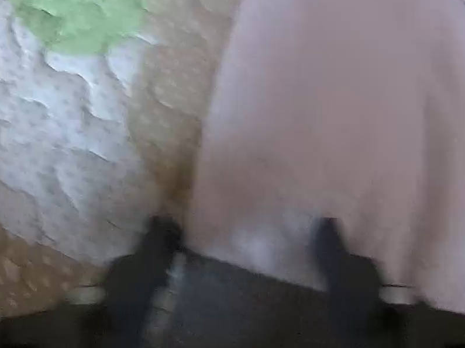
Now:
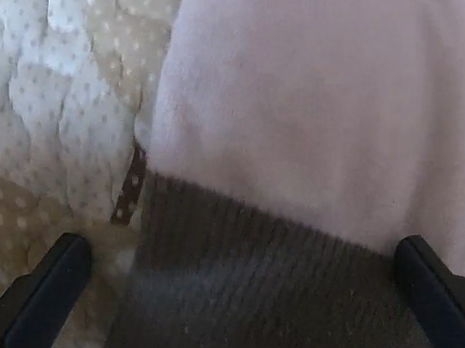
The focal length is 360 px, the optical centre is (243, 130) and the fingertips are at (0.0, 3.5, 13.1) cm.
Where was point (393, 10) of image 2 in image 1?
[397, 89]
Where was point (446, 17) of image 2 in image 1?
[445, 88]
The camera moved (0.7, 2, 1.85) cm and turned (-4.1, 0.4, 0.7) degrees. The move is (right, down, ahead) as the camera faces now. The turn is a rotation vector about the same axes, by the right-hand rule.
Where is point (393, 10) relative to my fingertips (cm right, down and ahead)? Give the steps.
Same point in image 1: (397, 89)
Lens distortion: too large to triangulate
Depth by eye ≈ 13.7 cm
Right of the camera ≈ 6.3 cm
Down from the camera ≈ -5.1 cm
Offset = (right, down, depth) - fingertips = (6.3, -5.1, 13.7) - (0.0, 3.5, 13.1) = (6.3, -8.6, 0.6) cm
Would closing now pinch that exact spot? no
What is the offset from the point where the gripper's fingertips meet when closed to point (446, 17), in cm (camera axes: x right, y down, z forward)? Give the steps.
Same point in image 1: (445, 88)
Lens distortion: too large to triangulate
Depth by eye ≈ 15.2 cm
Right of the camera ≈ 10.1 cm
Down from the camera ≈ -5.6 cm
Offset = (right, down, depth) - fingertips = (10.1, -5.6, 15.2) - (0.0, 3.5, 13.1) = (10.1, -9.1, 2.1) cm
Would closing now pinch that exact spot? no
